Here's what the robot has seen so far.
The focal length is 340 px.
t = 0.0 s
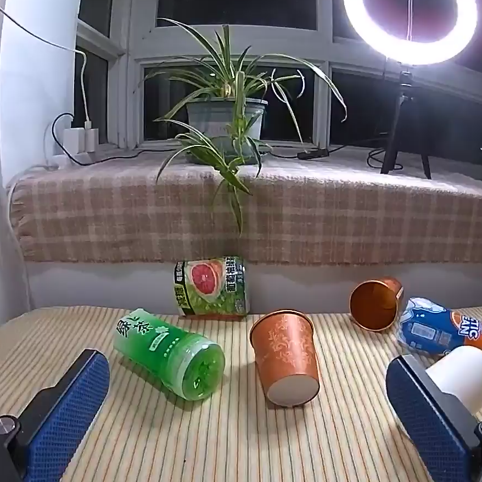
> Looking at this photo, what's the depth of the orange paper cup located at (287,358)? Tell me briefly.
303 mm from the camera.
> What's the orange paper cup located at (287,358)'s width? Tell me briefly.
Probably around 60 mm.
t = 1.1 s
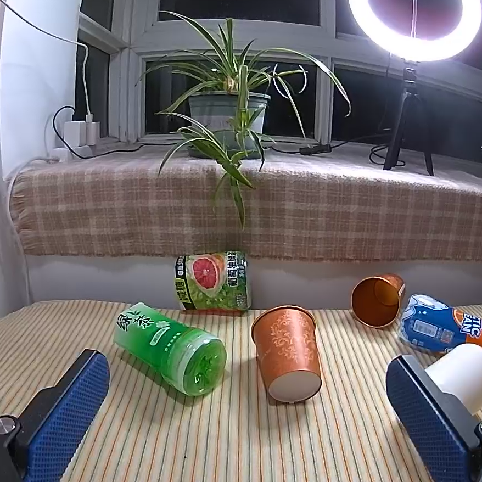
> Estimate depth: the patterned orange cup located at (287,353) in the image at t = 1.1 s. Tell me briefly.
303 mm from the camera.
